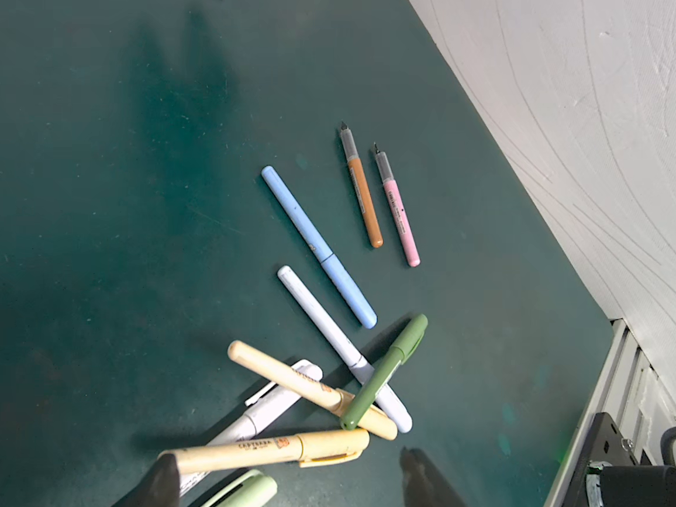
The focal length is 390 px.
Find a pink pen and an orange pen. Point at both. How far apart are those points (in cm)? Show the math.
Pink pen: at (400, 220), depth ≈ 36.6 cm
Orange pen: at (364, 201), depth ≈ 34.9 cm
Gap in the image plane ≈ 4.0 cm
Depth gap = 36.6 − 34.9 = 1.7 cm
Total distance = √(gap in the image plane² + depth gap²) = √(4.0² + 1.7²) = 4.3 cm
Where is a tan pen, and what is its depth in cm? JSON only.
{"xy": [269, 454], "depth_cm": 20.7}
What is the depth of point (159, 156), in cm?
26.3
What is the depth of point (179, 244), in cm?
24.8
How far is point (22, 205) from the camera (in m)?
0.21
